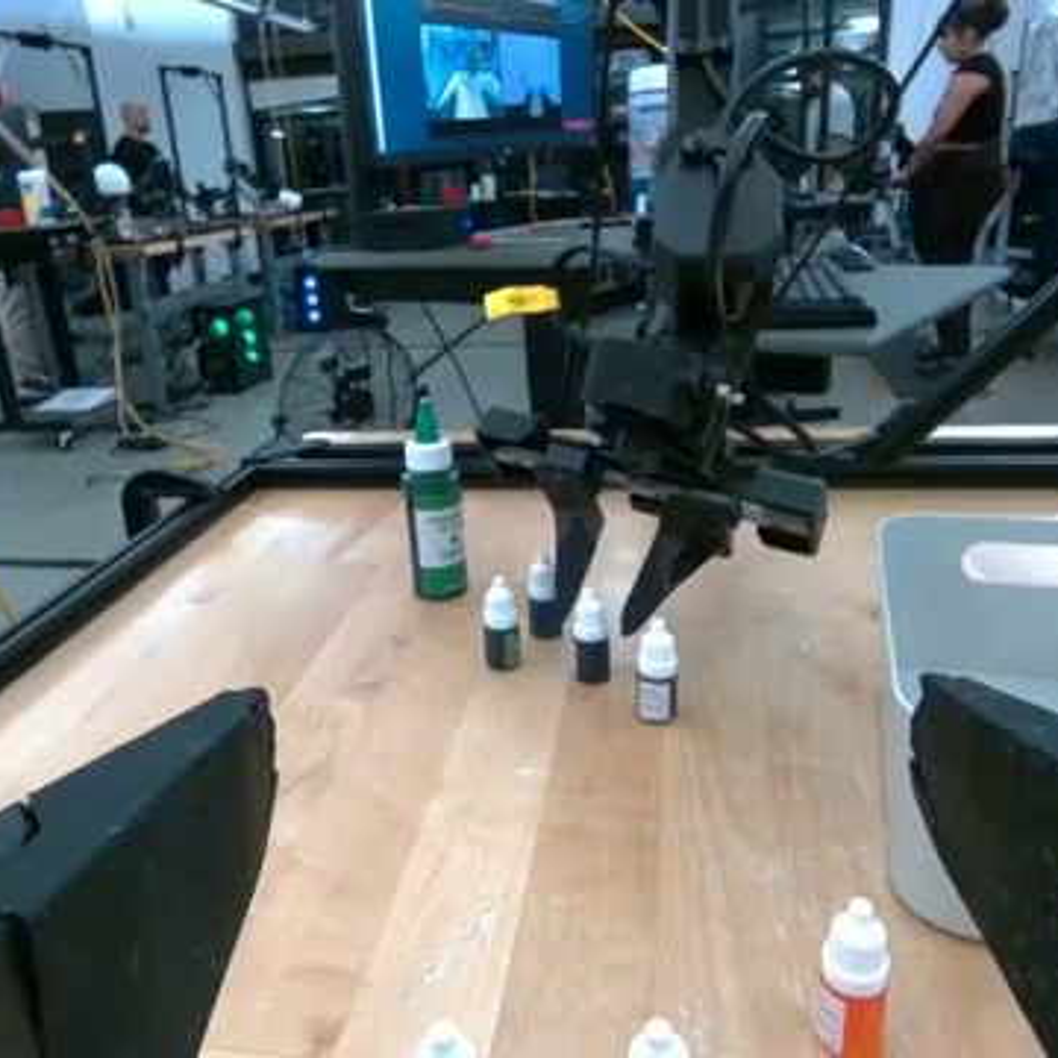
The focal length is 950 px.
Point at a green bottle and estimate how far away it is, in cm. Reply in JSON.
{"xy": [436, 498], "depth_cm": 55.5}
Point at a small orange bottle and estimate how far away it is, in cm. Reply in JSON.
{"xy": [853, 971], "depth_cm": 26.0}
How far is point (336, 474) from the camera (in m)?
0.81
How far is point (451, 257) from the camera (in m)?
1.21
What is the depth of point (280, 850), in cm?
37.4
